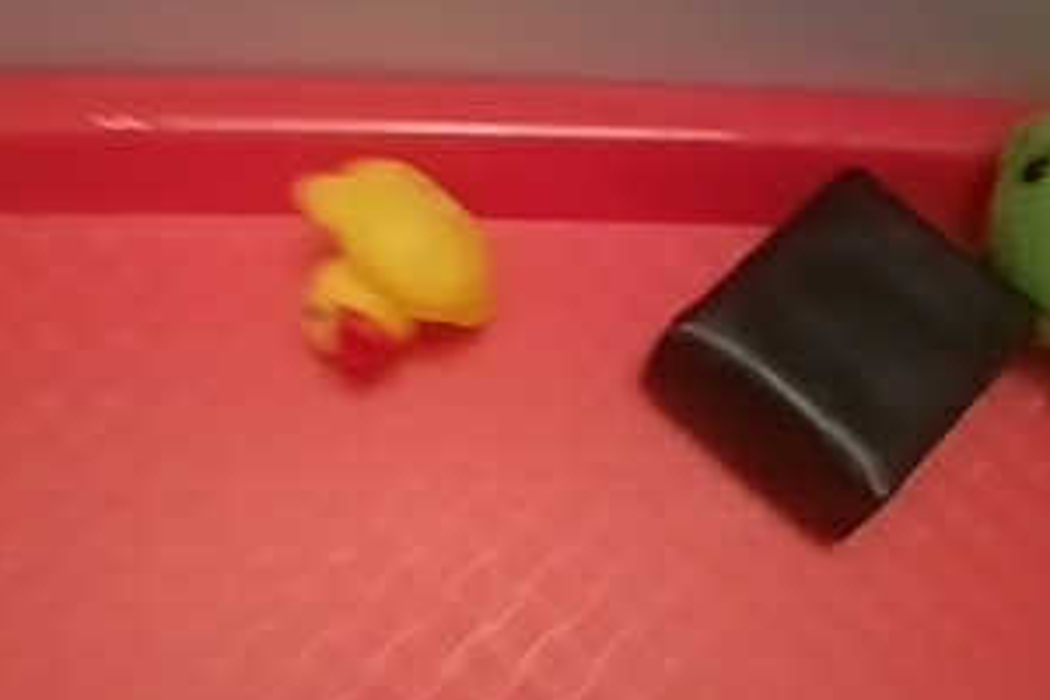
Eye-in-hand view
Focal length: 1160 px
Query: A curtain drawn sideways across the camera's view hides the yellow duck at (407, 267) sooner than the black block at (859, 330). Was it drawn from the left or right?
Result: Left.
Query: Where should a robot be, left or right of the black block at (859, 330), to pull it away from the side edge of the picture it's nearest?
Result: Left.
